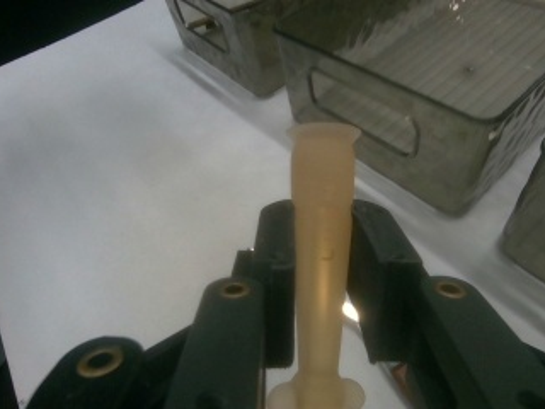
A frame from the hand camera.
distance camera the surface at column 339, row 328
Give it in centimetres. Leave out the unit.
9
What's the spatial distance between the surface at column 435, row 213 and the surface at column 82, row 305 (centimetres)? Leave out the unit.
22
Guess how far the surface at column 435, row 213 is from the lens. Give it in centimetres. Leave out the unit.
22
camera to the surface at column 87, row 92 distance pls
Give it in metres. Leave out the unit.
0.38
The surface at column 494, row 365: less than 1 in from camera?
No.
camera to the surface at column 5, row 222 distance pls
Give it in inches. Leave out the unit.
11
